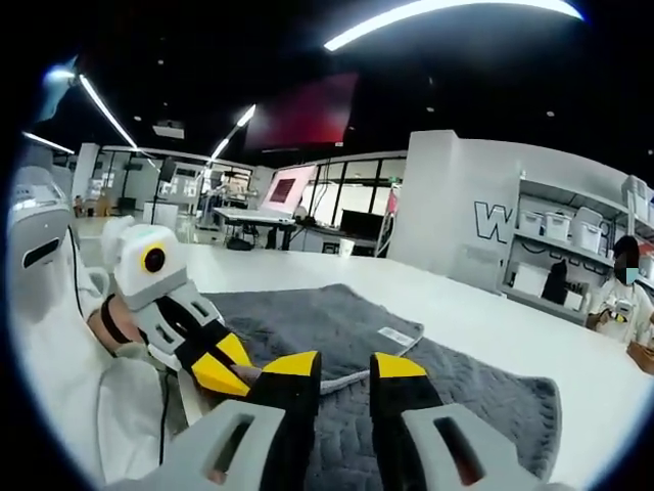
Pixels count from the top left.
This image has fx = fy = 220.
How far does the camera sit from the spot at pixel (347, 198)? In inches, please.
185.1 inches

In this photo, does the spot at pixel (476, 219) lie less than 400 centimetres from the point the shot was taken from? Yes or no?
yes

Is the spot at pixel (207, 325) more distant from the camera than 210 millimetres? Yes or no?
no

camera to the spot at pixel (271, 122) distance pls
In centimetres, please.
82.4 centimetres

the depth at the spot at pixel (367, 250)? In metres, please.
3.062 metres

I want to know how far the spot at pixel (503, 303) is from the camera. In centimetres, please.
71.0 centimetres

